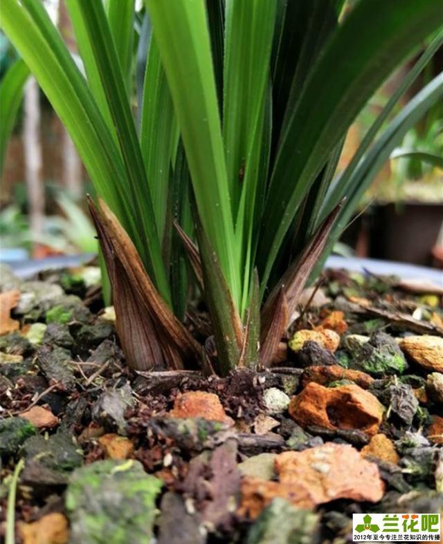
(1) The small stone fragment near <314, 480> closer than 20 inches to the lens?
Solution: yes
(2) Between the spot at <100, 340> and the gray stone near <113, 408>, how far is it? In inches, please. Digits only.
Solution: 2.1
(3) how far away is the lava rock near <335, 376> from the camera in this shot
In inches, please. Digits only.
Solution: 8.1
(4) In this picture, how far from the camera is the moss-covered stone near <54, 451>? In inches, please. Digits only.
Solution: 7.1
